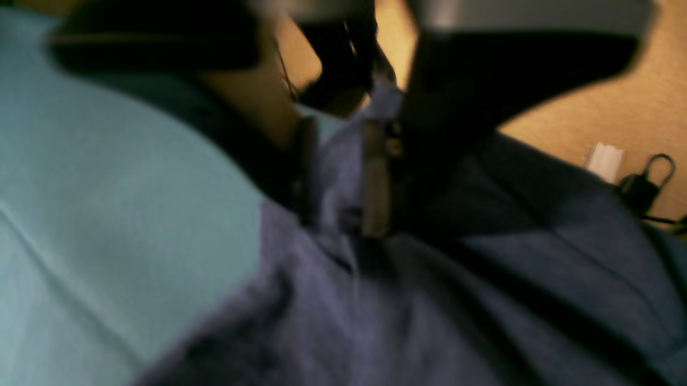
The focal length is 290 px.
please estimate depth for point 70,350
18.2 cm

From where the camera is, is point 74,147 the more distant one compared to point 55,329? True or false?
True

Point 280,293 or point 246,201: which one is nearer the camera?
Point 280,293

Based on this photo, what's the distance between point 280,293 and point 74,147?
22.8 cm

